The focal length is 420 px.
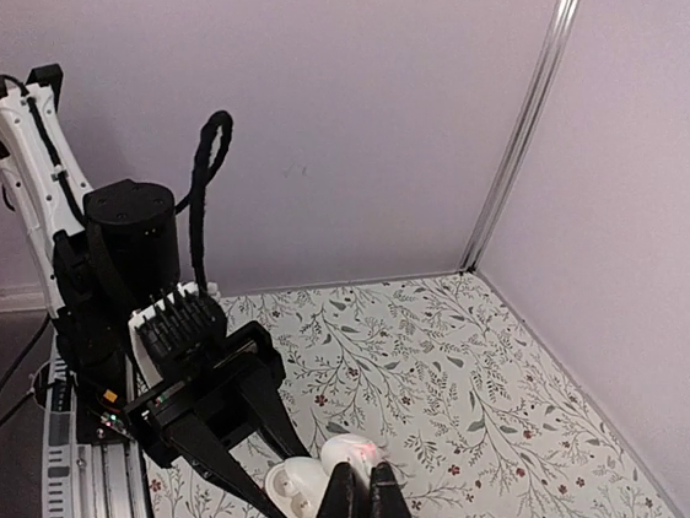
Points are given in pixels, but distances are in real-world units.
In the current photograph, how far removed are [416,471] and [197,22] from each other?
65.8cm

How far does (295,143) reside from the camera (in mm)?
644

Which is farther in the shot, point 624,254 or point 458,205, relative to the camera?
point 458,205

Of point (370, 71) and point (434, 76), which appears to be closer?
point (370, 71)

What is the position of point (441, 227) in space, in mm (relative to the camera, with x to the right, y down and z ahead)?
(206, -67, 881)

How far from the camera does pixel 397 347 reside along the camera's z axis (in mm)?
674

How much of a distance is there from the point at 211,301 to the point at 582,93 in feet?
2.498

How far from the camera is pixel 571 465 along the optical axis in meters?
0.520

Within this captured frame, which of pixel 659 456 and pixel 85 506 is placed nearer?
pixel 85 506

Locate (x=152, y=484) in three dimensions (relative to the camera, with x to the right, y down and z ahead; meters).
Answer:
(-0.223, 0.257, 0.400)

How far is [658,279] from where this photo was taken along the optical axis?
541 millimetres

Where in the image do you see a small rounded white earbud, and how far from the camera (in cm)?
(351, 448), 9.6 cm

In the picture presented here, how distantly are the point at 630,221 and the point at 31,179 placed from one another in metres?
0.810

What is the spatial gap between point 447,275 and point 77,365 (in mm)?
718

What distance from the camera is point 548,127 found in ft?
2.399

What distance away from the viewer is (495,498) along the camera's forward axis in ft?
1.530

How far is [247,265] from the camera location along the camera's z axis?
0.749 meters

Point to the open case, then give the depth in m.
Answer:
(292,485), 0.182 m

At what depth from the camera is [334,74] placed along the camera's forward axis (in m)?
0.598
